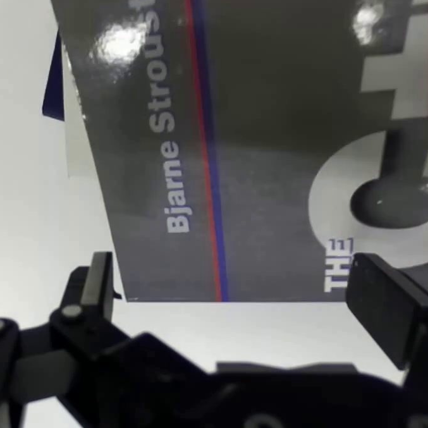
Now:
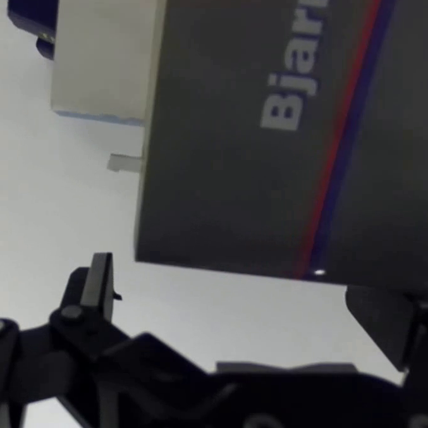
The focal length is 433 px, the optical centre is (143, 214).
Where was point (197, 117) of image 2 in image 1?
[134, 189]
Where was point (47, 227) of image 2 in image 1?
[96, 235]
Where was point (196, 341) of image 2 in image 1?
[210, 310]
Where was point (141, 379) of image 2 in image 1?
on the gripper
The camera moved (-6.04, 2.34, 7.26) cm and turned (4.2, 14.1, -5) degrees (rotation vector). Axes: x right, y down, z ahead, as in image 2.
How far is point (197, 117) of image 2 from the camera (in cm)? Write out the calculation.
In image 1: (134, 189)
Lens distortion: small
With the camera's turn undone = (134, 189) rotated by (-4.2, -14.1, 5) degrees = (26, 215)
Shift in x = 26 - 197 = -171 px
Pixels from centre = 26 - 143 = -117 px
Depth = (focal length * move right - pixels from centre * move ahead) / shift = (433 * (-6.04) - (-117) * 7.26) / (-171) = (-2615.32 - (-849.42)) / (-171) = -1765.9 / (-171) = 10.3 cm
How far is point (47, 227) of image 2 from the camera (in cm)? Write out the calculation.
In image 1: (96, 235)
Lens distortion: small
With the camera's turn undone = (96, 235) rotated by (-4.2, -14.1, 5) degrees = (-21, 260)
Shift in x = -21 - 47 = -68 px
Pixels from centre = -21 - 143 = -164 px
Depth = (focal length * move right - pixels from centre * move ahead) / shift = (433 * (-6.04) - (-164) * 7.26) / (-68) = (-2615.32 - (-1190.64)) / (-68) = -1424.68 / (-68) = 21.0 cm
